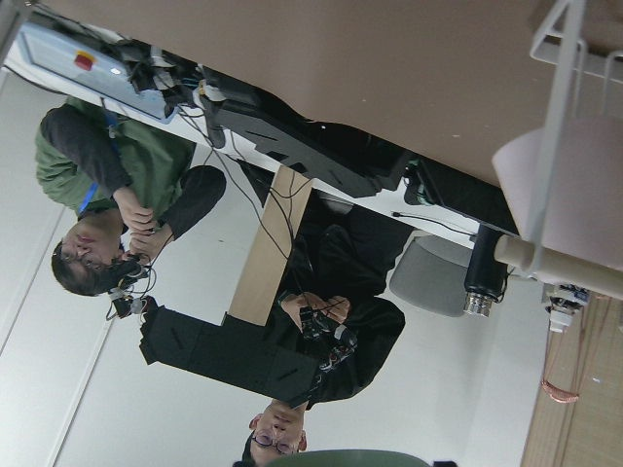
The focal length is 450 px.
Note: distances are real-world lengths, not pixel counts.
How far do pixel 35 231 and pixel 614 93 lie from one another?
2.560 metres

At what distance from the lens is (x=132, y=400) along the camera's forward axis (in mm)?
2304

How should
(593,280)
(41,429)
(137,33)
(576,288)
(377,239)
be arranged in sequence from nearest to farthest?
1. (593,280)
2. (137,33)
3. (576,288)
4. (377,239)
5. (41,429)

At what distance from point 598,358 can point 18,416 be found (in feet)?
8.586

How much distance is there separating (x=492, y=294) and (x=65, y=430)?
88.62 inches

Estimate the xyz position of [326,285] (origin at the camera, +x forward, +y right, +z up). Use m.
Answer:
(1.505, 0.048, -0.164)

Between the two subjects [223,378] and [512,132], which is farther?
[223,378]

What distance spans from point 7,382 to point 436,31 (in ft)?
8.551

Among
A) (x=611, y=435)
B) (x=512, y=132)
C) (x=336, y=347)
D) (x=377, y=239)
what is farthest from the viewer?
(x=611, y=435)

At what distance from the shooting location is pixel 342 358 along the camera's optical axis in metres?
1.250

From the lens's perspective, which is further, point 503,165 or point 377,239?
point 377,239

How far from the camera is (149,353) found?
1025 mm

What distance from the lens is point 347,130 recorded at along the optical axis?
1.992ft

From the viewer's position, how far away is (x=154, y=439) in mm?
2305

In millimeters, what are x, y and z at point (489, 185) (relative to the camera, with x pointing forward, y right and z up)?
(585, 229, 66)

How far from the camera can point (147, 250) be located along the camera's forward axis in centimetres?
127.7

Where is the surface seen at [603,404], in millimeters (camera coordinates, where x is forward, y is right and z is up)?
(1635, 1057, -611)

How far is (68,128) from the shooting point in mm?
1187

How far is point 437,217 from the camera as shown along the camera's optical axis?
1141 millimetres

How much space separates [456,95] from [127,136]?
113.5 cm

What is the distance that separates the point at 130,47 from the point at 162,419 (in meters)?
2.090

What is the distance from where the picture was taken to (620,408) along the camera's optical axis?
155.2 cm

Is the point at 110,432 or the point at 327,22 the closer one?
the point at 327,22
